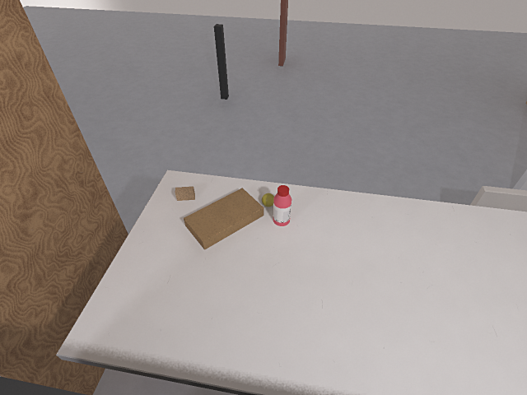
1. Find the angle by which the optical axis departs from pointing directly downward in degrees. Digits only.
45
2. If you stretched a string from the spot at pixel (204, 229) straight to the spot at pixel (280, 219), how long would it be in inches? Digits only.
8
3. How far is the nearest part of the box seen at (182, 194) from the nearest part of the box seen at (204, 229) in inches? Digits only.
3
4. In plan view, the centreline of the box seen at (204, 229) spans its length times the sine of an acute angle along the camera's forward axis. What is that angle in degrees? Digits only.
38
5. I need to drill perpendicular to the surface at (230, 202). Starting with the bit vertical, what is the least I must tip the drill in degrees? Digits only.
0
